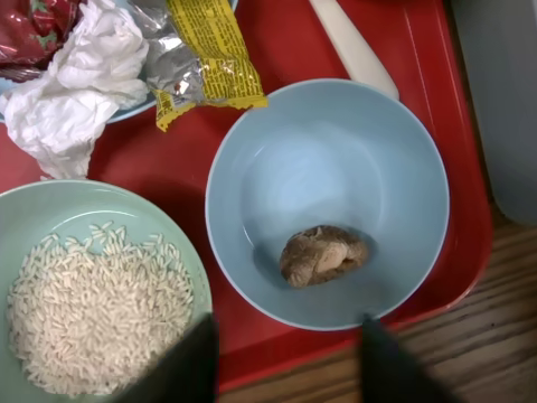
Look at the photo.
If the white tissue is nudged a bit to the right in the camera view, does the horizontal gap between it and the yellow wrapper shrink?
Yes.
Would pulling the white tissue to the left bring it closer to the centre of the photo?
No.
